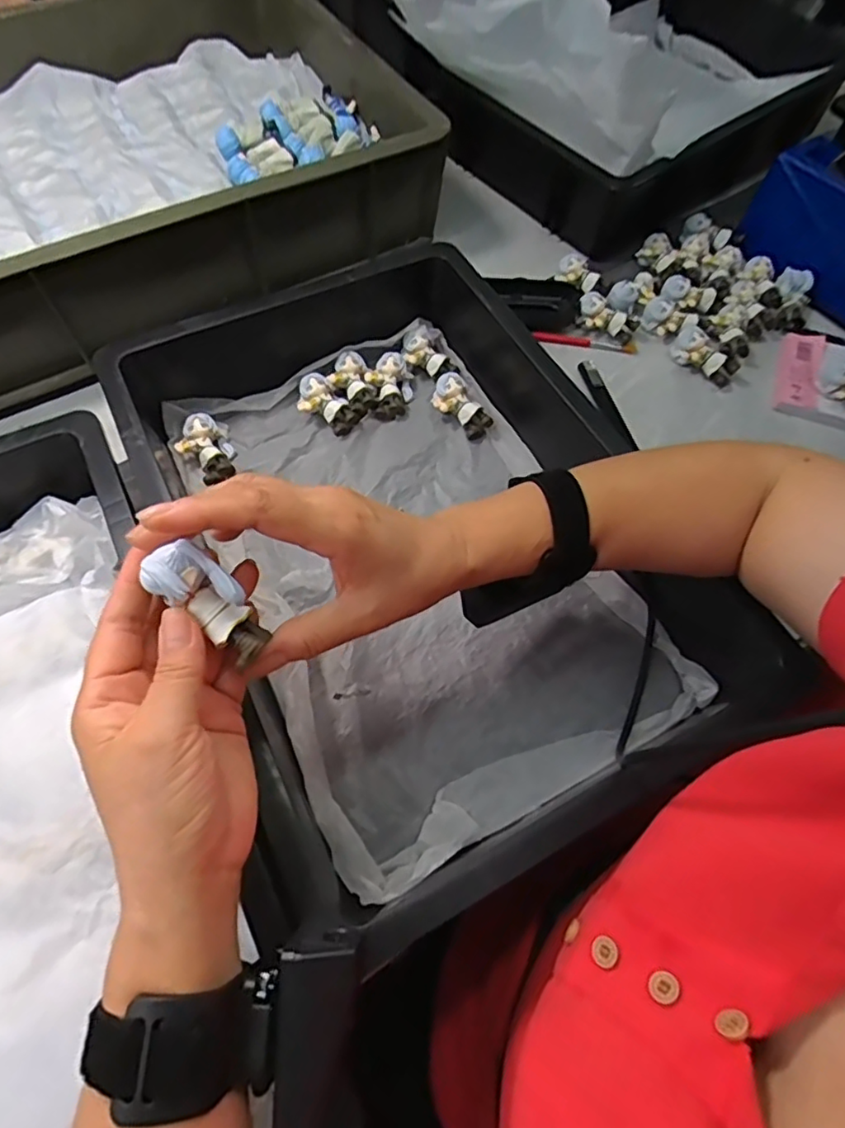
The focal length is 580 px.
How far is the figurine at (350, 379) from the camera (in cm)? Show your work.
Opposite edges: (341, 353), (370, 411)
True size: about 5.9 cm
Size in pixels = sqrt((370 - 341)^2 + (411 - 353)^2) = 65 px
Distance = focal length * true size / size in pixels = 580 * 5.9 / 65 = 52.6 cm
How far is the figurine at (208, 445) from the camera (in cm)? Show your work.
Opposite edges: (185, 419), (234, 475)
True size: about 6.2 cm
Size in pixels = sqrt((234 - 185)^2 + (475 - 419)^2) = 74 px
Distance = focal length * true size / size in pixels = 580 * 6.2 / 74 = 48.6 cm
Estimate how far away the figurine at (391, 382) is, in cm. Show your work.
Opposite edges: (387, 352), (398, 418)
True size: about 6.1 cm
Size in pixels = sqrt((398 - 387)^2 + (418 - 352)^2) = 67 px
Distance = focal length * true size / size in pixels = 580 * 6.1 / 67 = 52.8 cm
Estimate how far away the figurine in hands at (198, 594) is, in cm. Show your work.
Opposite edges: (153, 552), (267, 643)
True size: about 6.2 cm
Size in pixels = sqrt((267 - 153)^2 + (643 - 552)^2) = 146 px
Distance = focal length * true size / size in pixels = 580 * 6.2 / 146 = 24.6 cm
